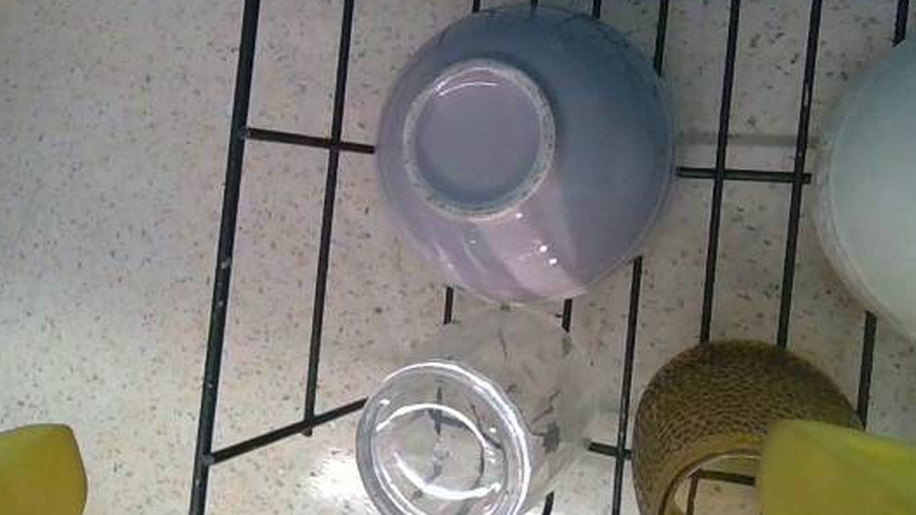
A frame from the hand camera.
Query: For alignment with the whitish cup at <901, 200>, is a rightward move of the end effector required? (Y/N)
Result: Y
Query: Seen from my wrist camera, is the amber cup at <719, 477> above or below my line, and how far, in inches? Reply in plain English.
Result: Looking through the wrist camera, the vertical separation between the gripper's forward line and the amber cup at <719, 477> is 5.2 in down.
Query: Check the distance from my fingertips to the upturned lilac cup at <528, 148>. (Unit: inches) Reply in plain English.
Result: From the fingertips, the distance to the upturned lilac cup at <528, 148> comes to 5.1 in.
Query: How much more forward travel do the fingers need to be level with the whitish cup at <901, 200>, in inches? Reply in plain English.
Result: Ignoring sideways offset, the whitish cup at <901, 200> is ahead of the fingertips along the tool axis by 3.9 in.
